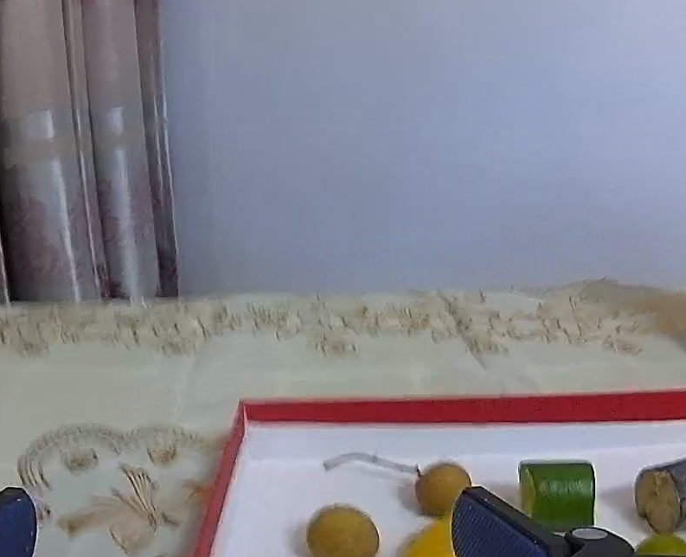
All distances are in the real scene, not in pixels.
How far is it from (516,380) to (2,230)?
734 millimetres

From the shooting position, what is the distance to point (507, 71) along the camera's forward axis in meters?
1.063

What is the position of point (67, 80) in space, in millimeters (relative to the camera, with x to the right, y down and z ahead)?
(-401, -306, 875)

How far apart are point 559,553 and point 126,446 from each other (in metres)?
0.307

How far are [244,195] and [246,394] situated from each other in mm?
897

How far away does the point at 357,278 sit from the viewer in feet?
4.092

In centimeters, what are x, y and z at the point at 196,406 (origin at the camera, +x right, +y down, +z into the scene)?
(-9.2, 8.1, 39.9)

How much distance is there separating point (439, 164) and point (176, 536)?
3.144ft

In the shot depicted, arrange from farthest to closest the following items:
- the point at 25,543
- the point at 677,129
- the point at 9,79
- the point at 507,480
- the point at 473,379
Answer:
the point at 677,129 → the point at 9,79 → the point at 473,379 → the point at 507,480 → the point at 25,543

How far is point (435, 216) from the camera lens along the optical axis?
1.175 meters

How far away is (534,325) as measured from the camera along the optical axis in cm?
54.4

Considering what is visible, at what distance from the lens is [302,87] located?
1.182m

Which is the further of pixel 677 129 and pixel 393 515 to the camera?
pixel 677 129

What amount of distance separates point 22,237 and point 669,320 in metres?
0.817

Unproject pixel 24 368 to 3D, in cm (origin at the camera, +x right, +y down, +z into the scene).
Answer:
(-23.9, 6.5, 44.4)

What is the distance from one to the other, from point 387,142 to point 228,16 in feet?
1.298

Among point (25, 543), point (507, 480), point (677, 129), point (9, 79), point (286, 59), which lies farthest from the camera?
point (286, 59)

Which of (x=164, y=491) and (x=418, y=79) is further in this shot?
(x=418, y=79)

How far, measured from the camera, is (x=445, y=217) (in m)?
1.170

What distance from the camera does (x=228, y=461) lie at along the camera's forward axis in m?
0.297

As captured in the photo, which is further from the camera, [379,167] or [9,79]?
[379,167]

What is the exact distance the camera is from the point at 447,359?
476 mm

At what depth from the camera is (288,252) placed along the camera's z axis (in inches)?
50.07
